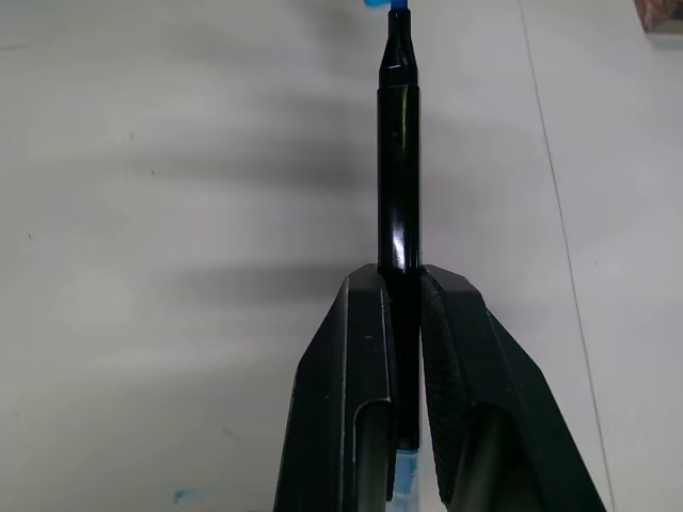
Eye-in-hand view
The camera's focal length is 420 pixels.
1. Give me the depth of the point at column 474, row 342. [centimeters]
6.7
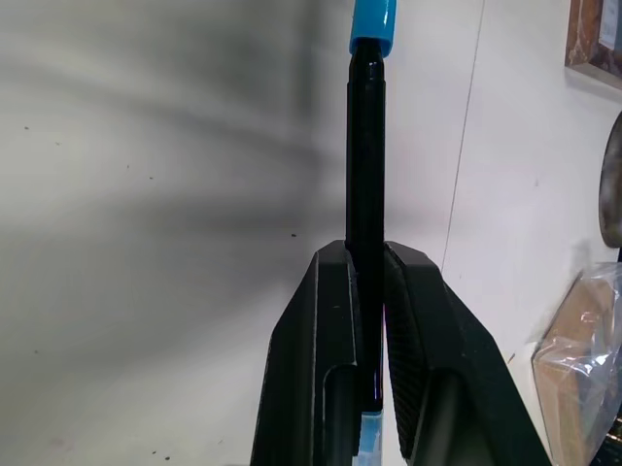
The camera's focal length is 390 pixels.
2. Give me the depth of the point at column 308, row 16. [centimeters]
14.6
